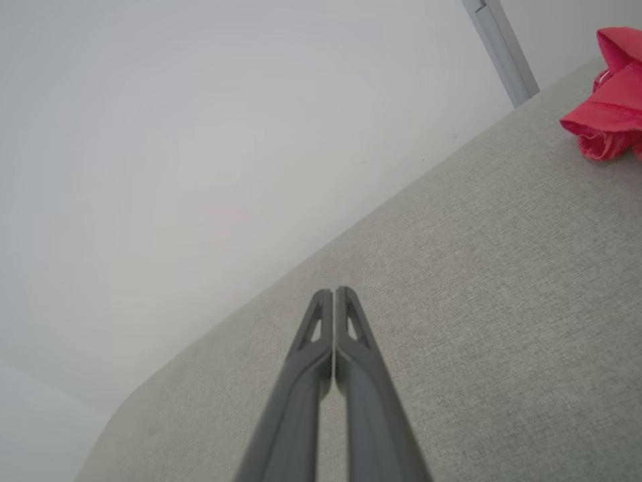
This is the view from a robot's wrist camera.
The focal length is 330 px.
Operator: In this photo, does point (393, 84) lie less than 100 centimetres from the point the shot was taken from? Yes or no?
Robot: yes
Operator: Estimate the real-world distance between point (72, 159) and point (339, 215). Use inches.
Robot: My estimate is 18.8 inches.
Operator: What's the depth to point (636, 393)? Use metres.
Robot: Close to 0.139 metres.
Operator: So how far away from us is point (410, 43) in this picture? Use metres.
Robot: About 0.523 metres.
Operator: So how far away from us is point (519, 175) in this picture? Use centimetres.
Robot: I'd estimate 28.9 centimetres.
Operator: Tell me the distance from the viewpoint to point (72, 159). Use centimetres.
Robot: Depth: 55.6 centimetres.
